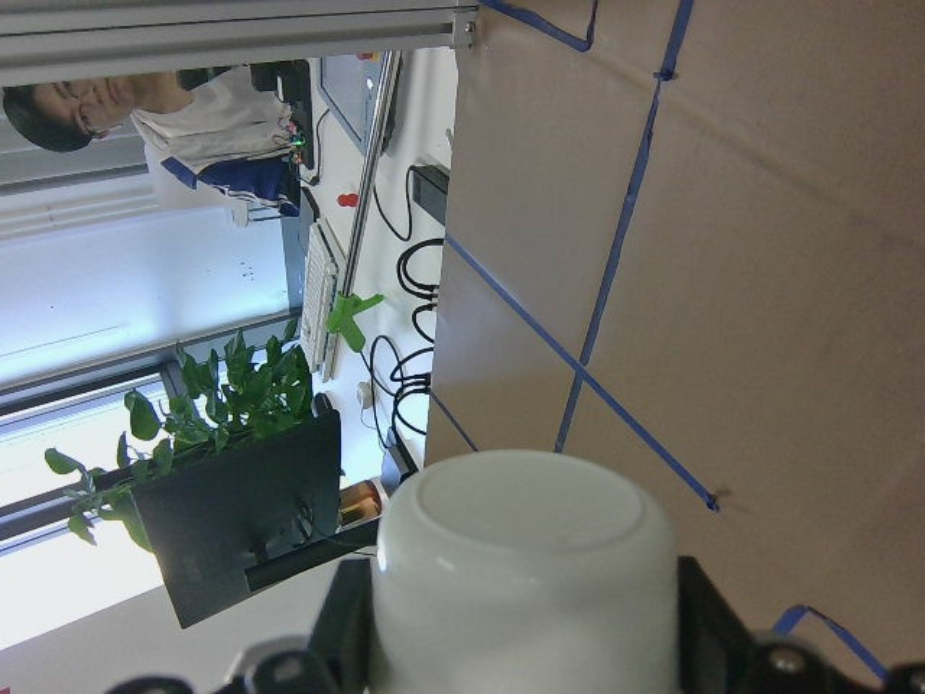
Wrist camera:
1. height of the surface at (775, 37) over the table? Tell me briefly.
It's 0.0 centimeters up.
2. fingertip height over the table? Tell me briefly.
The tips are 27.8 centimeters up.
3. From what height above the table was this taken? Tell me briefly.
It's 34.3 centimeters up.
